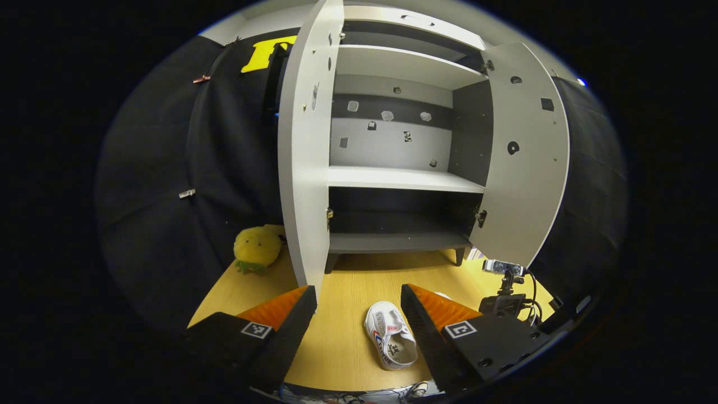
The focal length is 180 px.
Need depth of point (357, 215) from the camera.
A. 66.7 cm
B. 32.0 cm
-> A
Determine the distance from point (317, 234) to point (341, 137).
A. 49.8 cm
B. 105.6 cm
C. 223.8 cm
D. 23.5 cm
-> A
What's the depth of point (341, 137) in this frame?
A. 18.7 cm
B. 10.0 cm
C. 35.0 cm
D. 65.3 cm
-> D
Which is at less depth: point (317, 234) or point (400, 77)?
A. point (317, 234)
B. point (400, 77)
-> A
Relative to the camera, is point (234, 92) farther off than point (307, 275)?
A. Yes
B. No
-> A
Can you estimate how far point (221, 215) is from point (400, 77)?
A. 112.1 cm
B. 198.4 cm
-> A
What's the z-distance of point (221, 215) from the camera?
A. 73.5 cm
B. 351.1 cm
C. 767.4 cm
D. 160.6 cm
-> A
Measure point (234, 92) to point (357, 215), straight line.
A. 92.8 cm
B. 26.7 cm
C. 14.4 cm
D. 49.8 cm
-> A
